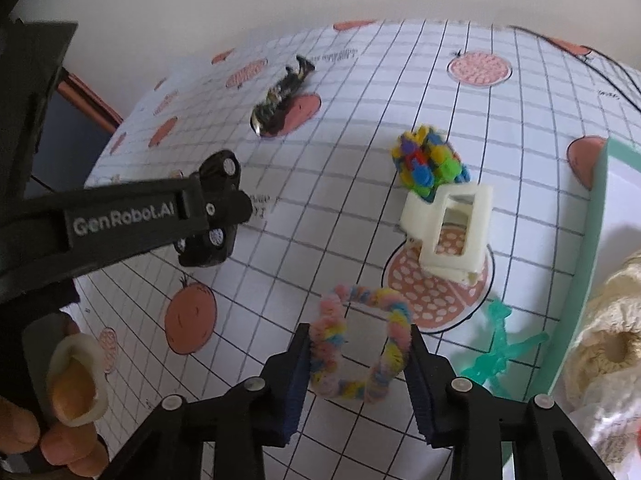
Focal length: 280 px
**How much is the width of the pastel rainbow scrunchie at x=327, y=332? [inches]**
The pastel rainbow scrunchie at x=327, y=332: about 1.6 inches.

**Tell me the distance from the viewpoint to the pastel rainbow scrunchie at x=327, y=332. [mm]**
The pastel rainbow scrunchie at x=327, y=332 sits about 112 millimetres away.

